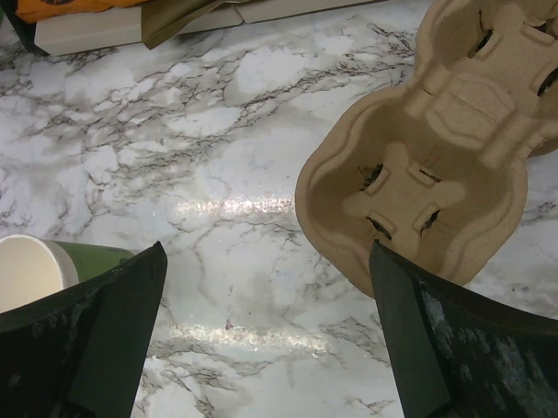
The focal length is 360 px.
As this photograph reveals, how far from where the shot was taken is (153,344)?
0.334m

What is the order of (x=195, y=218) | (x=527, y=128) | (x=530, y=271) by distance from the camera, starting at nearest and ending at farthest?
1. (x=527, y=128)
2. (x=530, y=271)
3. (x=195, y=218)

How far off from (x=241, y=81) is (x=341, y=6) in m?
0.107

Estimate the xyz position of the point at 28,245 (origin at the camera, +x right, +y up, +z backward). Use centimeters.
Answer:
(-17.7, -2.6, -25.4)

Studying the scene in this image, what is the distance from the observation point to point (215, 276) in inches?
12.59

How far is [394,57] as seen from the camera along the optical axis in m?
0.286

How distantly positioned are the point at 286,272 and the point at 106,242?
0.624ft

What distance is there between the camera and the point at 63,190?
38.4cm

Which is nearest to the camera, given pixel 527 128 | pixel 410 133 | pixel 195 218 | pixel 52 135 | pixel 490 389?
pixel 490 389

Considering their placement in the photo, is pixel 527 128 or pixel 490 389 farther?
pixel 527 128

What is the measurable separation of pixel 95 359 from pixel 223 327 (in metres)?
0.229

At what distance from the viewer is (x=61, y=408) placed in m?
0.079

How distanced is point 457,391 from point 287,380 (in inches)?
9.41

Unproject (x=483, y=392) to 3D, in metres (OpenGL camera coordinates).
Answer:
(0.039, -0.035, -0.068)

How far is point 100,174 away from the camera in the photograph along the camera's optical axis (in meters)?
0.370

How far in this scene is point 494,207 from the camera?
17.9 cm

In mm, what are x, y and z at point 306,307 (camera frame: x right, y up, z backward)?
(22, -80, -292)

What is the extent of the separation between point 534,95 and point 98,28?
1.226ft

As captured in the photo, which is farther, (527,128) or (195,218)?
(195,218)

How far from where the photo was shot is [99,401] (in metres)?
0.095

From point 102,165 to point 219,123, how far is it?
13.7cm

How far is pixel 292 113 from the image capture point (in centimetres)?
31.0
